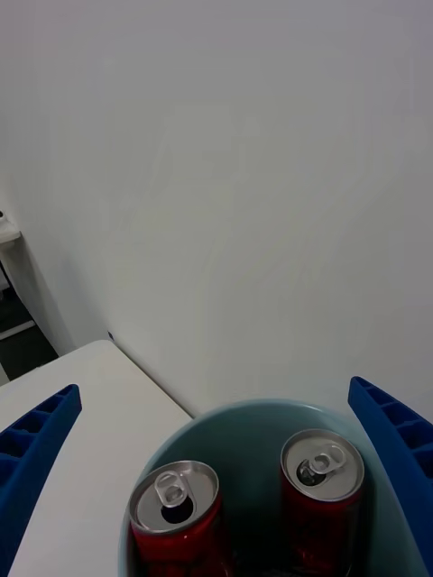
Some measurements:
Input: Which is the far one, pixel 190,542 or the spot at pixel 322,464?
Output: spot at pixel 322,464
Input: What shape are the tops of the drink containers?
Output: Round
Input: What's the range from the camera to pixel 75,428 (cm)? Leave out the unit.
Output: 57.0
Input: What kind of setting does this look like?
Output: It looks like an indoor spot beside a plain, pale wall.
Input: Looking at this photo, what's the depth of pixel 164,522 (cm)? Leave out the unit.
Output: 18.6
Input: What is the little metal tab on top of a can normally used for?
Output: It is normally pulled up to open the can.
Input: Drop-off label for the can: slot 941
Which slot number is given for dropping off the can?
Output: The can should go in slot 941.
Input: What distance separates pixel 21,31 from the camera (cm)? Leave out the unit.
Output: 51.8
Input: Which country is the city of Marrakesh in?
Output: Morocco
